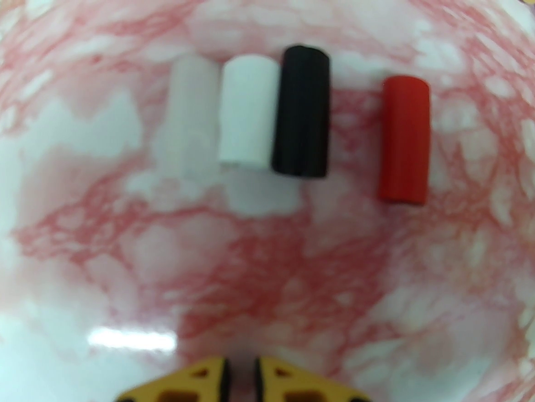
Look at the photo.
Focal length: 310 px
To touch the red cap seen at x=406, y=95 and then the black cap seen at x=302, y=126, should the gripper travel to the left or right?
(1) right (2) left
2
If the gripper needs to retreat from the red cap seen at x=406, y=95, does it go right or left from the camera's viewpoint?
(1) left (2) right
1
